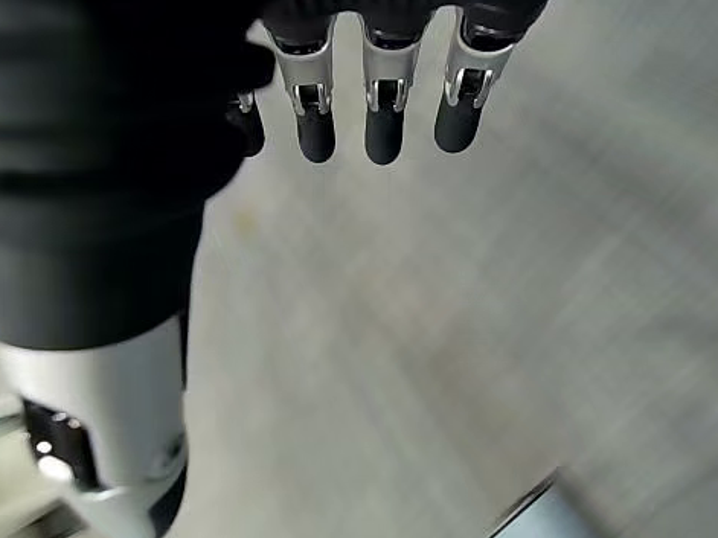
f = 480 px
Estimate the distance between the camera and the spot at (378, 226).
A) 207 mm
B) 899 mm
C) 99 mm
D) 431 mm
Answer:
B
how far is it the spot at (290, 57) to the spot at (426, 451)
A) 355 mm
B) 791 mm
C) 1180 mm
D) 530 mm
Answer:
B
Let me check the distance from the spot at (99, 491) to the spot at (480, 99).
A) 161 mm
B) 41 mm
C) 316 mm
D) 82 mm
Answer:
A
What is the depth value of the spot at (480, 99)?
A) 57 mm
B) 172 mm
C) 82 mm
D) 119 mm
Answer:
B
I'm checking: the spot at (426, 451) further than 400 mm from the camera?
A) Yes
B) No
Answer:
A
Does the camera see the spot at (298, 46) from a shorter distance than the spot at (99, 491)?
A) Yes
B) No
Answer:
B
Quick check: how far is the spot at (378, 226) from the spot at (298, 46)?
A) 224 mm
B) 508 mm
C) 337 mm
D) 764 mm
Answer:
D
Could you estimate how far the spot at (290, 57) is from the camera?
A) 148 mm
B) 250 mm
Answer:
A
